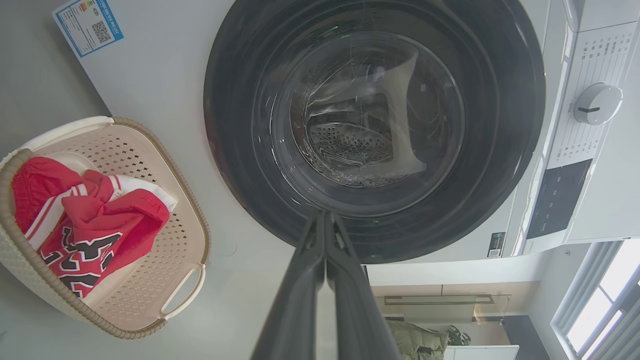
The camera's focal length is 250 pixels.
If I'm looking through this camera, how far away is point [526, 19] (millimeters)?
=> 268 mm
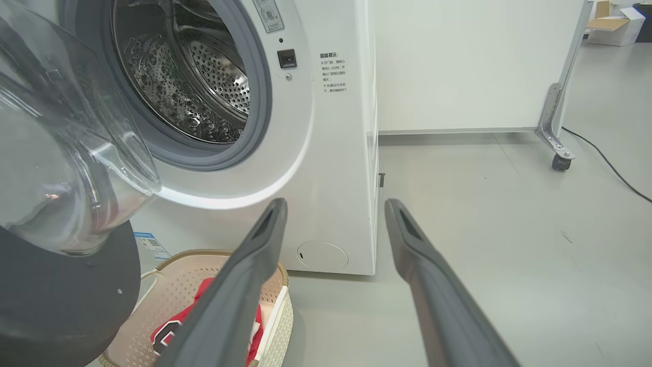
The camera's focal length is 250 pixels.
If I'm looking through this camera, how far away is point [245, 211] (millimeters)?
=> 473 mm
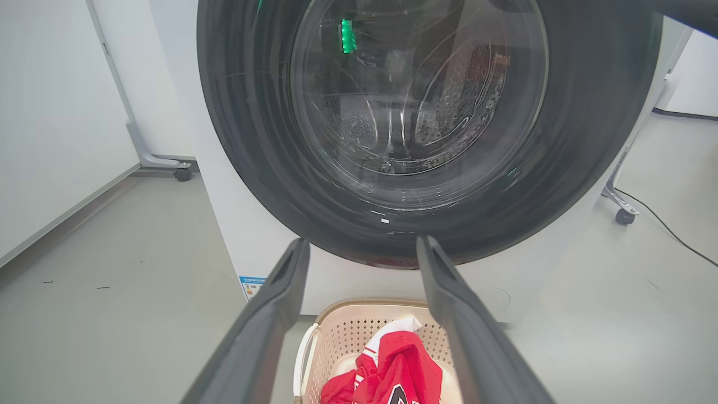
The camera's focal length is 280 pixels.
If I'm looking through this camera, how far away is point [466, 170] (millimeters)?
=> 377 mm
